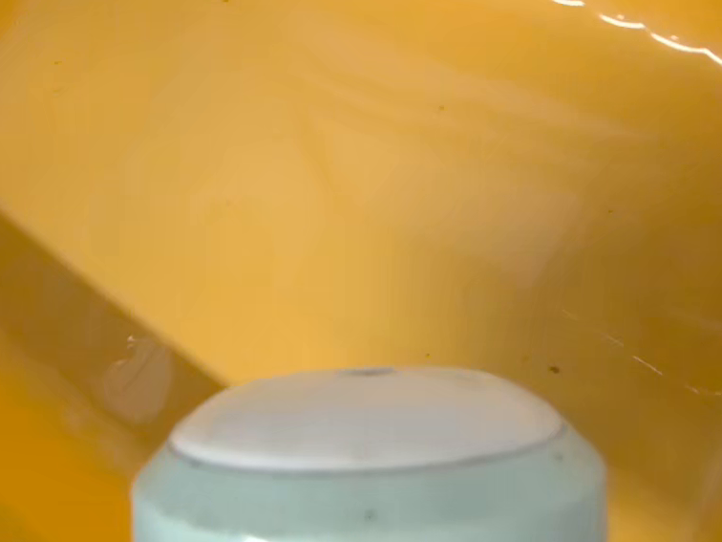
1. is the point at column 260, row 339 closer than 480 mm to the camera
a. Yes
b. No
a.
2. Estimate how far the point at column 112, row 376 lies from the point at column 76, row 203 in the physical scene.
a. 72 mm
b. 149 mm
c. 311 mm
a.
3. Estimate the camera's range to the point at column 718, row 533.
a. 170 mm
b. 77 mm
a.
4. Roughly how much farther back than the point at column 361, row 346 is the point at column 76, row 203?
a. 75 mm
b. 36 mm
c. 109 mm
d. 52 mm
d.
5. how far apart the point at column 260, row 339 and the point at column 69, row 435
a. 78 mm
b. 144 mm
a.
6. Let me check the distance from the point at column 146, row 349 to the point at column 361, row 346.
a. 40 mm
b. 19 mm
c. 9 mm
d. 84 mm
d.
